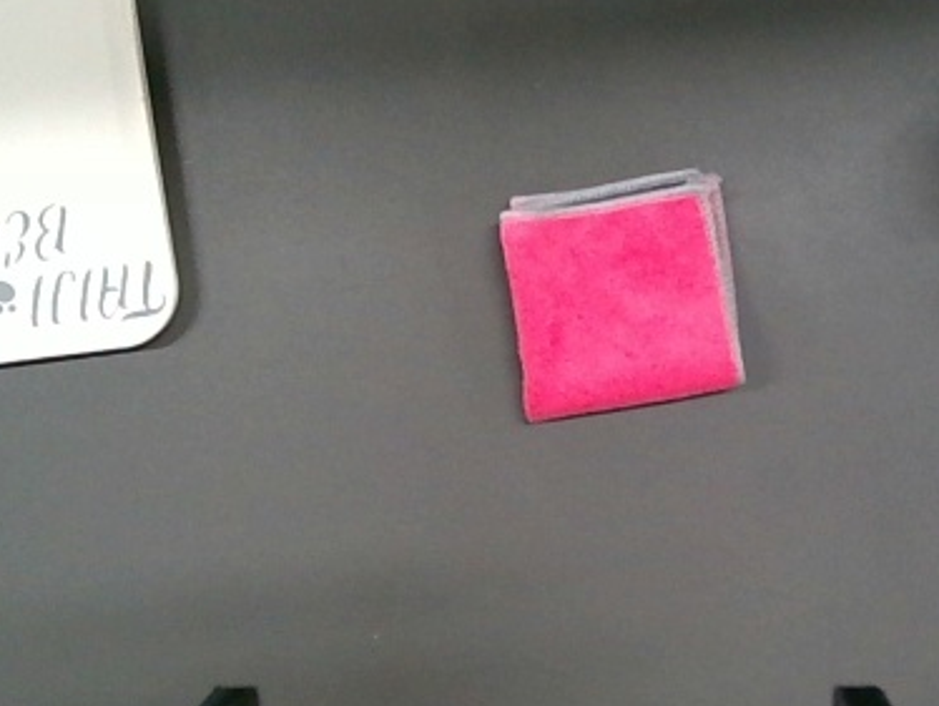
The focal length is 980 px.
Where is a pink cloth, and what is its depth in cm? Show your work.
Position in the image: (616, 267)
Opposite edges: (607, 188), (636, 404)
Span in pixels = sqrt((636 - 607)**2 + (404 - 188)**2) = 218 px
True span ~ 12.0 cm
Depth = focal length * true span / span in pixels = 980 * 12.0 / 218 = 53.9 cm
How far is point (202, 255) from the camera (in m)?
0.550
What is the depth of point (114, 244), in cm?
54.9
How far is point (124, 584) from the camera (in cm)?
56.4
